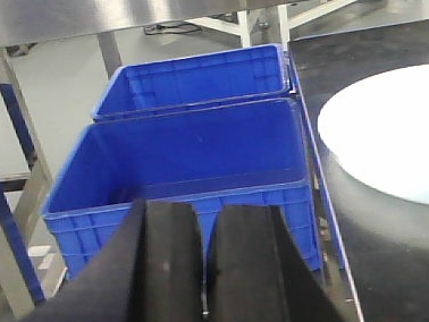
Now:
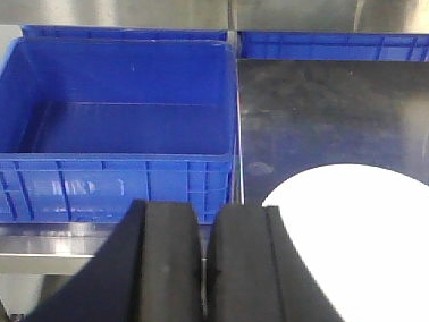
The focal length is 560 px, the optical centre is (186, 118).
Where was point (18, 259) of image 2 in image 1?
out of view
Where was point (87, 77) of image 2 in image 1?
[158, 156]
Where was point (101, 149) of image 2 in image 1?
hidden
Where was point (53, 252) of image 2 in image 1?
hidden
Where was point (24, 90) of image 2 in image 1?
[98, 172]
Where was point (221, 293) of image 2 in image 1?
on the gripper
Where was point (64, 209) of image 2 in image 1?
hidden
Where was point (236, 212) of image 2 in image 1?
on the gripper
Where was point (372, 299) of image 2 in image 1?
out of view
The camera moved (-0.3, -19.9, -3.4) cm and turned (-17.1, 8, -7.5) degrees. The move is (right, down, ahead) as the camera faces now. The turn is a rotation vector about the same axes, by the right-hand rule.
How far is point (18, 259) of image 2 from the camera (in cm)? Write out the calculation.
In image 1: out of view, so can't triangulate
Depth by eye ≈ 92.5 cm
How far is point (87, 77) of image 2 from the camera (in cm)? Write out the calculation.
In image 1: (158, 156)
Lens distortion: small
With the camera's turn undone = (158, 156) rotated by (17.1, -8, 7.5) degrees = (83, -24)
Disparity in y = -24 − 77 = -101 px
Pixels from centre = -24 − 118 = -142 px
Depth = (focal length × move down − pixels from centre × move ahead) / disparity = (560 × (-19.9) − (-142) × (-3.4)) / (-101) = (-11144 − 482.8) / (-101) = -11626.8 / (-101) = 115.1 cm
